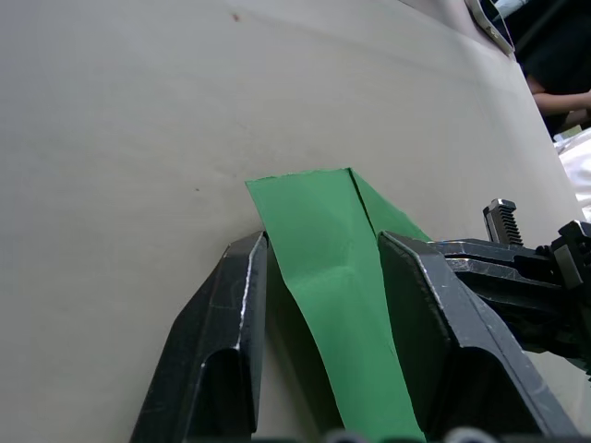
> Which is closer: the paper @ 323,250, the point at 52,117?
the point at 52,117
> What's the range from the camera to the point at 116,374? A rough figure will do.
3 inches
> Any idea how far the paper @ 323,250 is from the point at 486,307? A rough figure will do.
3 inches
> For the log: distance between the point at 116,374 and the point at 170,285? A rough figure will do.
1 inch
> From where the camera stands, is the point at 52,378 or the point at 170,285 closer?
the point at 52,378
